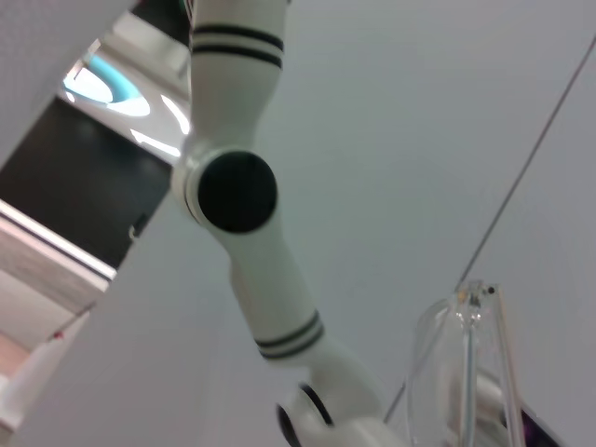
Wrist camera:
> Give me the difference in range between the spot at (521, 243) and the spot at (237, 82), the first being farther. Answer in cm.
The depth of the spot at (521, 243) exceeds that of the spot at (237, 82) by 31.8 centimetres.
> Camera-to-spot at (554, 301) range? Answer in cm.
The spot at (554, 301) sits 70.8 centimetres from the camera.
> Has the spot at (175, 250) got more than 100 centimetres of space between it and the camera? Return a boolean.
False
